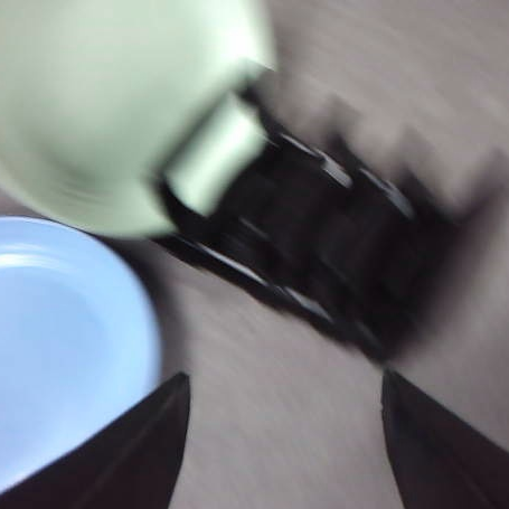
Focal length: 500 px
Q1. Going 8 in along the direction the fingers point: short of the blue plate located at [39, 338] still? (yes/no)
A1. no

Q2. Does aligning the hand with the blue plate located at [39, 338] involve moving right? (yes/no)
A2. no

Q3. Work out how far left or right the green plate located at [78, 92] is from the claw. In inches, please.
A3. left: 4.7 in

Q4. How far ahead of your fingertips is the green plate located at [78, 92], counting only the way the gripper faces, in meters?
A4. 0.205 m

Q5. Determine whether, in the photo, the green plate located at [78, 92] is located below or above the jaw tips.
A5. above

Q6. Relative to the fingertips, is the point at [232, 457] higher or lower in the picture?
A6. lower

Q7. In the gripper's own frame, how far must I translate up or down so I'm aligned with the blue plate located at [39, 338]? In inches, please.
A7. down: 3.0 in

